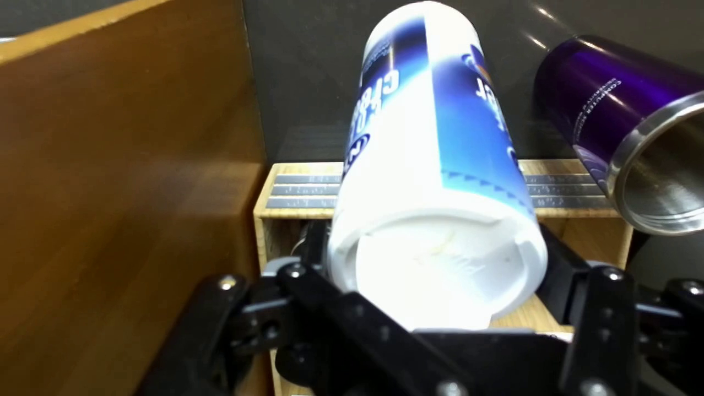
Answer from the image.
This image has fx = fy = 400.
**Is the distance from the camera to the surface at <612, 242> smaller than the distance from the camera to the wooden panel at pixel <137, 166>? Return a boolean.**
False

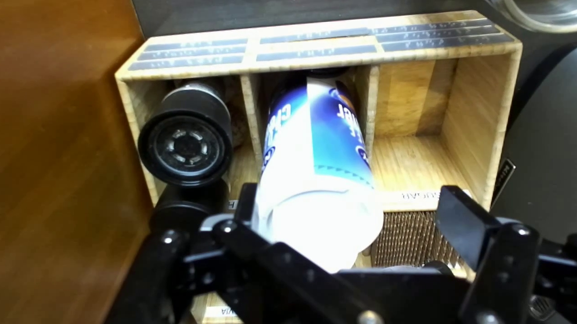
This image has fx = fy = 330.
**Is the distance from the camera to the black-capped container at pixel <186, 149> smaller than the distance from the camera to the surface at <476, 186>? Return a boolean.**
True

